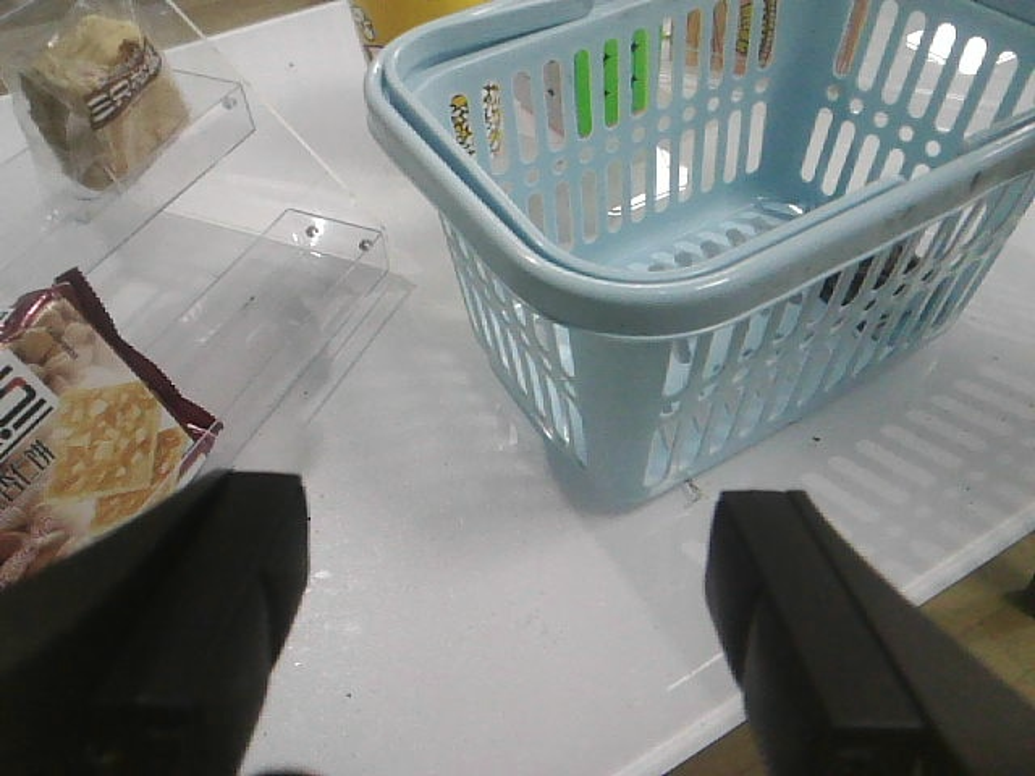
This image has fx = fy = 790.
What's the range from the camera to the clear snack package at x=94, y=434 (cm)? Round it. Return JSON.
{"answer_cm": 38}
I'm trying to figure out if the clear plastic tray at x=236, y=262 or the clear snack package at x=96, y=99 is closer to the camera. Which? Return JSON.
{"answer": "clear snack package"}
